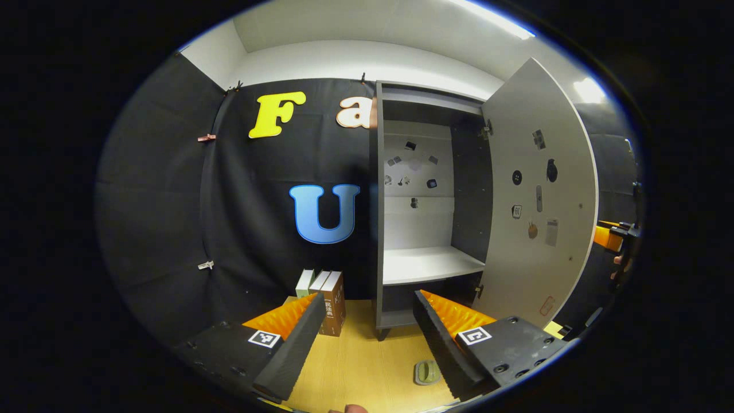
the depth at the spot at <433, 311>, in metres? Approximately 0.104 m.
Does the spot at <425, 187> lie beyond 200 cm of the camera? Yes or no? No.
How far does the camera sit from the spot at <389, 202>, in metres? Approximately 0.740 m.
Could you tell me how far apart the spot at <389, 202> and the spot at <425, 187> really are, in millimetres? Approximately 176 mm.
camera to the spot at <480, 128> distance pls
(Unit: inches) Approximately 19.9 in.
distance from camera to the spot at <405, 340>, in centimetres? Approximately 49.9 cm.
